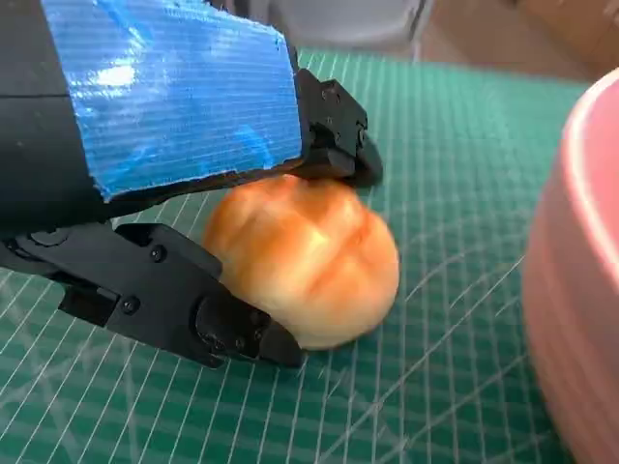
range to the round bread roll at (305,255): 0.125 metres
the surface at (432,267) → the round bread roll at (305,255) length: 0.085 metres
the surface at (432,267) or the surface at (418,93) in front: the surface at (432,267)
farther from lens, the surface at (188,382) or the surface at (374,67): the surface at (374,67)
